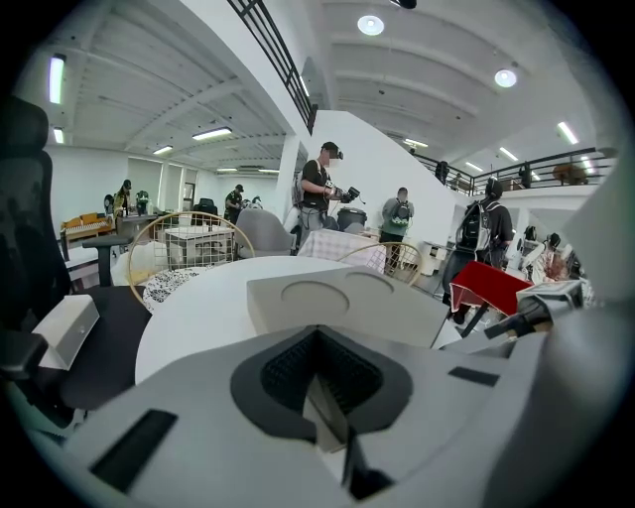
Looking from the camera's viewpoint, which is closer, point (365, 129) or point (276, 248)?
point (276, 248)

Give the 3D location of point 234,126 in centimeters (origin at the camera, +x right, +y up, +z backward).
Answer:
(-181.5, 279.7, -248.0)

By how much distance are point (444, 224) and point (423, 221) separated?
654mm

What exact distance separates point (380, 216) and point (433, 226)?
1.384 meters

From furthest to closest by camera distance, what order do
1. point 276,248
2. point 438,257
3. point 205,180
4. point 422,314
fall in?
point 205,180
point 438,257
point 276,248
point 422,314

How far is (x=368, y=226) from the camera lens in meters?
3.346

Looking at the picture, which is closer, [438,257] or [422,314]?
[422,314]

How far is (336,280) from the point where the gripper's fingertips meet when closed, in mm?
115

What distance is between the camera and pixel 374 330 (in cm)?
12.6

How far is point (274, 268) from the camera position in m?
0.345

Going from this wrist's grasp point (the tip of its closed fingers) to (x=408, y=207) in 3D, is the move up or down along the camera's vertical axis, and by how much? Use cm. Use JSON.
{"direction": "up", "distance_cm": 86.3}

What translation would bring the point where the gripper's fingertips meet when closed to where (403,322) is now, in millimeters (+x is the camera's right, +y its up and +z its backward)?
(85, -22, -31)

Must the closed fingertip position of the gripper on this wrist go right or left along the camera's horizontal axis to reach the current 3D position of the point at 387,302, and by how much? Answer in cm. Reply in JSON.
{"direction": "right", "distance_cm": 8.5}

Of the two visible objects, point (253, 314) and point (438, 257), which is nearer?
point (253, 314)

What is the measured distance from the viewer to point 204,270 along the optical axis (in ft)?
1.978

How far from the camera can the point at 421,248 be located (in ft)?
10.584

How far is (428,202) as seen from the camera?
3021 millimetres

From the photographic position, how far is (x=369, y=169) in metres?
3.115

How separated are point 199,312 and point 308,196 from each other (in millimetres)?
1482

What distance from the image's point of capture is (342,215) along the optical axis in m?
2.842

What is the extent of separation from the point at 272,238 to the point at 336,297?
0.861m

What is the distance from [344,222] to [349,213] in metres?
0.196

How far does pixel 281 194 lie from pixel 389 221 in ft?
6.960

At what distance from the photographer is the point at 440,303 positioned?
18.8 centimetres

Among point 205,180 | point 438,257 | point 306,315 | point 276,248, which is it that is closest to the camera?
point 306,315

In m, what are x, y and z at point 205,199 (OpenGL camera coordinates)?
(-2.311, 1.105, -2.617)

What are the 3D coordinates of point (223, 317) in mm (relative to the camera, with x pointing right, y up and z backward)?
(-118, -82, -165)
